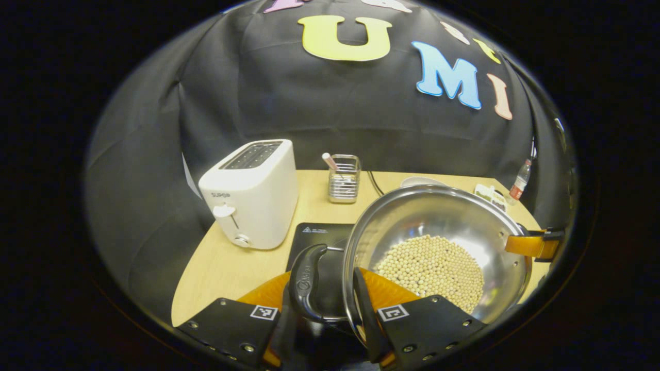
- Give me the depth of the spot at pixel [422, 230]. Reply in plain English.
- It's about 21.8 cm away.
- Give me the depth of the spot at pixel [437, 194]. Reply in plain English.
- Around 20.7 cm.
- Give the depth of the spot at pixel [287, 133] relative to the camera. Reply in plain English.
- Its depth is about 55.1 cm.
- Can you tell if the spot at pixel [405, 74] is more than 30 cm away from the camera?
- Yep
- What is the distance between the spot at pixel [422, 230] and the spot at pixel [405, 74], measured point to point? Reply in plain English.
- Looks like 59.7 cm.
